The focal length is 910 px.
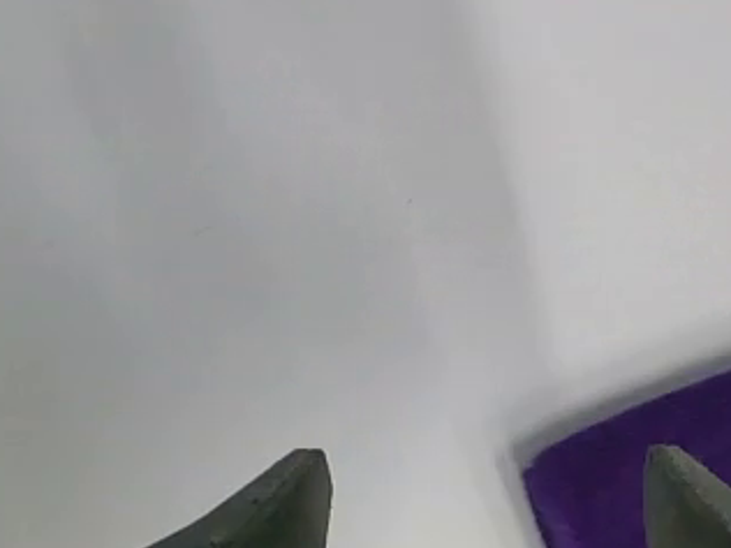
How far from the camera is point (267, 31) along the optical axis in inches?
8.21

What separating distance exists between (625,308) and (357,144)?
0.245 feet

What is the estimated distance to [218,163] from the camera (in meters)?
0.210

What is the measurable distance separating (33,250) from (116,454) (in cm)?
4.9

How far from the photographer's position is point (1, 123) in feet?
0.690

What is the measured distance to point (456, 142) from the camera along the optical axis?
0.690ft

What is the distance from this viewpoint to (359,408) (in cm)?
21.4

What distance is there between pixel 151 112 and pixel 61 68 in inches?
0.81

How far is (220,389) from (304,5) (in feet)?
0.288

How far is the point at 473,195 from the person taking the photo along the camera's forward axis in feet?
0.692

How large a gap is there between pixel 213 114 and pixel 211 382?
2.36 inches

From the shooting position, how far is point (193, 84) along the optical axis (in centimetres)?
20.9

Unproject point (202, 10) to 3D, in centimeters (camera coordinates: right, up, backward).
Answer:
(-3.4, 5.6, -20.8)

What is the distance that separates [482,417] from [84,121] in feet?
0.364

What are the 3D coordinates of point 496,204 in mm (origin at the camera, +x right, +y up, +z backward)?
(31, 16, -211)

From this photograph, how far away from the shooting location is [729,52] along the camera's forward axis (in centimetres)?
21.1

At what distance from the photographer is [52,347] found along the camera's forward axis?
0.213 m

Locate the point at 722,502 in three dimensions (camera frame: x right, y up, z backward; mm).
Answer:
(46, -30, -110)
